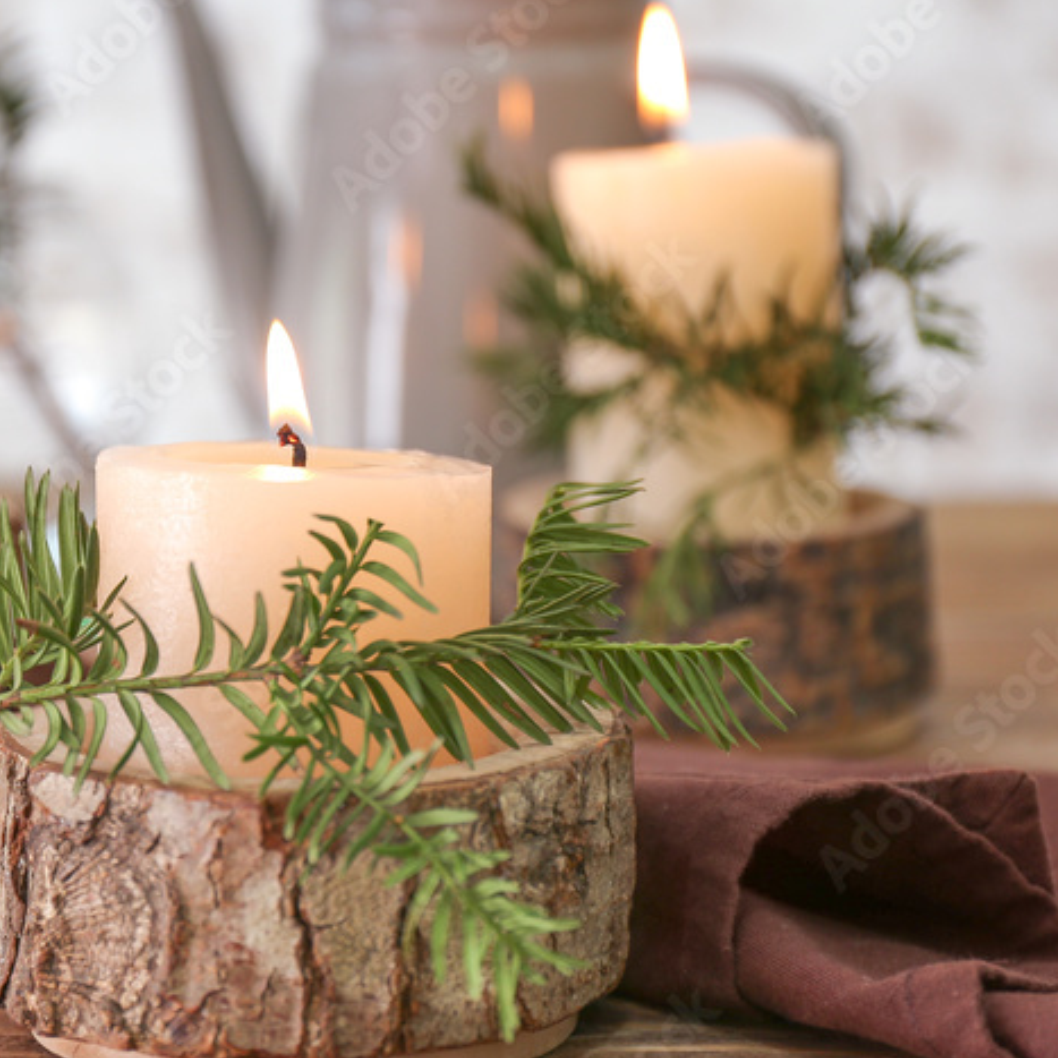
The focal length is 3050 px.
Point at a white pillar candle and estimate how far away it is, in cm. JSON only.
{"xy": [676, 284], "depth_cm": 68.4}
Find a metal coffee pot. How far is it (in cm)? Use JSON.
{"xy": [402, 109], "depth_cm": 83.0}
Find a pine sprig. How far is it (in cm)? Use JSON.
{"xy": [354, 694], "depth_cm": 49.3}
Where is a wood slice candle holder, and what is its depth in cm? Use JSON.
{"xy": [277, 929], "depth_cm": 48.8}
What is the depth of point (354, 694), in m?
0.493
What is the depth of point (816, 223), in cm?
68.5
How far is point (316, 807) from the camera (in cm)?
48.6
